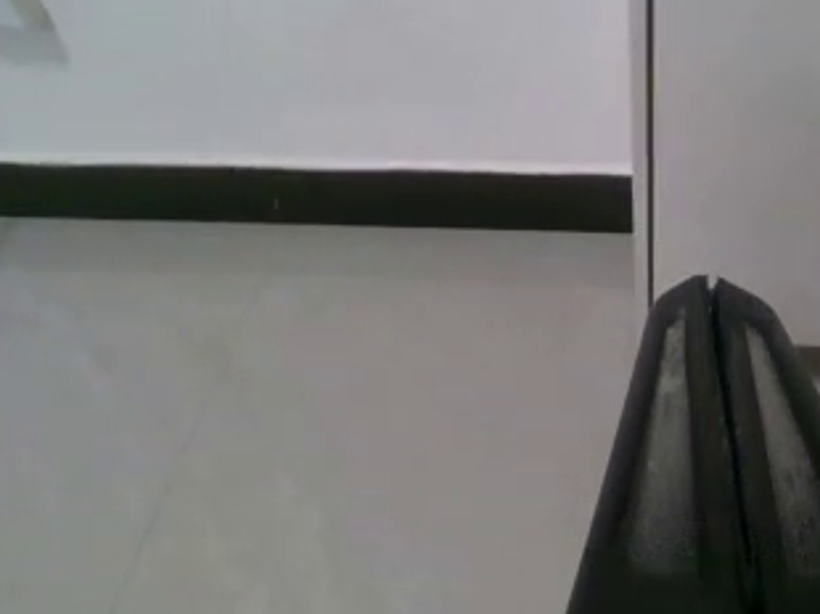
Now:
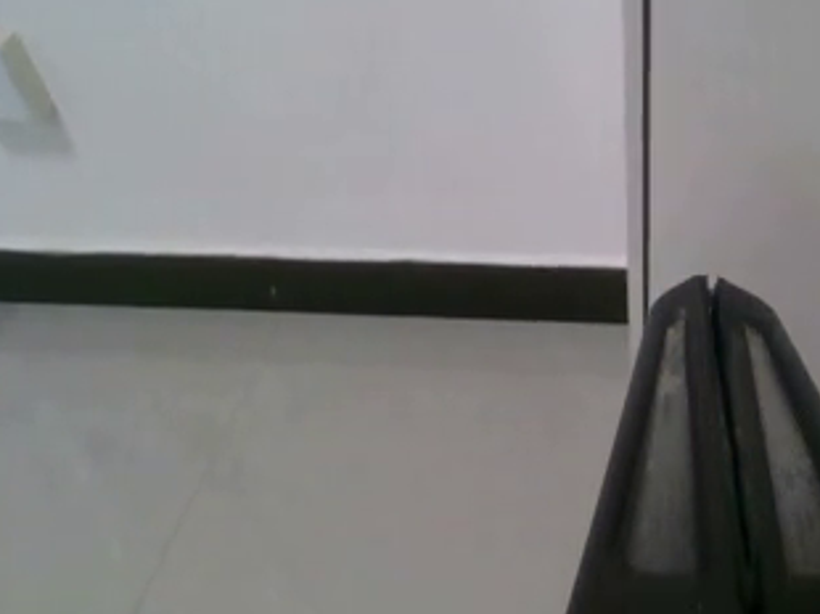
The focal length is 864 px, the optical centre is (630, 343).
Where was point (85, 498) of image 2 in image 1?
[101, 407]
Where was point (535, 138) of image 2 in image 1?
[536, 41]
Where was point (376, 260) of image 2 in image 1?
[378, 170]
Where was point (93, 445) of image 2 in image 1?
[106, 356]
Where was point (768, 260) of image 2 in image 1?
[771, 155]
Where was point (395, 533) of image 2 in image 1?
[405, 437]
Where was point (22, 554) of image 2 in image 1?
[43, 460]
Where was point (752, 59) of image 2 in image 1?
out of view
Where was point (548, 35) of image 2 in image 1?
out of view
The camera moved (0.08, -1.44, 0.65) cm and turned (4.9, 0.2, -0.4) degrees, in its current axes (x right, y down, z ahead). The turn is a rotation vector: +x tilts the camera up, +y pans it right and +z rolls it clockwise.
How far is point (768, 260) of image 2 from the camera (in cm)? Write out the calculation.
Same point in image 1: (771, 155)
Lens distortion: small
Without the rotation = (771, 155) rotated by (-4.9, -0.2, 0.4) degrees = (767, 232)
Parallax in y = 232 − 260 = -28 px
Pixels from centre = 232 − 343 = -111 px
Depth = (focal length × move down − pixels from centre × move ahead) ÷ parallax = (864 × (-1.44) − (-111) × 0.65) ÷ (-28) = (-1244.16 − (-72.15)) ÷ (-28) = -1172.01 ÷ (-28) = 41.9 cm
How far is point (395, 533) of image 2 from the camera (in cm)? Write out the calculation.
Same point in image 1: (405, 437)
Lens distortion: small
Without the rotation = (405, 437) rotated by (-4.9, -0.2, 0.4) degrees = (398, 511)
Parallax in y = 511 − 533 = -22 px
Pixels from centre = 511 − 343 = 168 px
Depth = (focal length × move down − pixels from centre × move ahead) ÷ parallax = (864 × (-1.44) − 168 × 0.65) ÷ (-22) = (-1244.16 − 109.2) ÷ (-22) = -1353.36 ÷ (-22) = 61.5 cm
